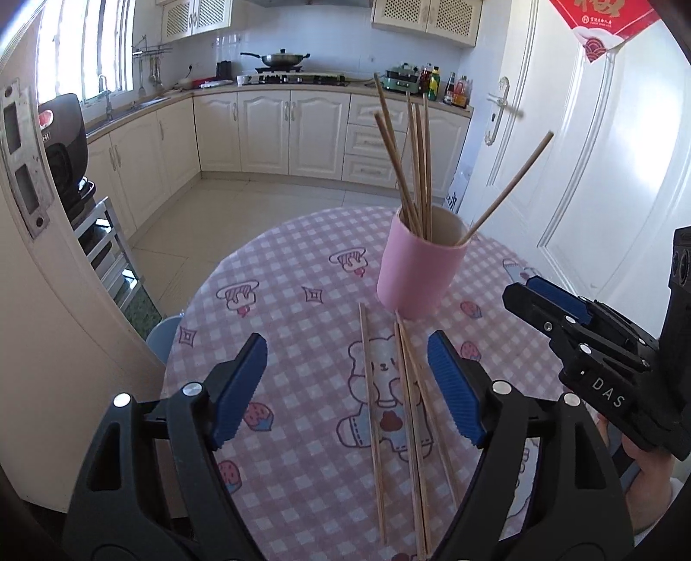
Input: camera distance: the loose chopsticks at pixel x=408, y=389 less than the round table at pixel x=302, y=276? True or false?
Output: true
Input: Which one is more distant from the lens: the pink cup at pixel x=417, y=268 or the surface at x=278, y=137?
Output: the surface at x=278, y=137
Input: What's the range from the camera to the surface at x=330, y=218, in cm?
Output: 42.8 cm
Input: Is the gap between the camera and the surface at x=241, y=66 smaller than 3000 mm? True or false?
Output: true
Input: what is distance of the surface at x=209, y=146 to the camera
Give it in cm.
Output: 177.6 cm
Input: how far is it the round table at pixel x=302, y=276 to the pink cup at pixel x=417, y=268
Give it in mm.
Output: 147 mm
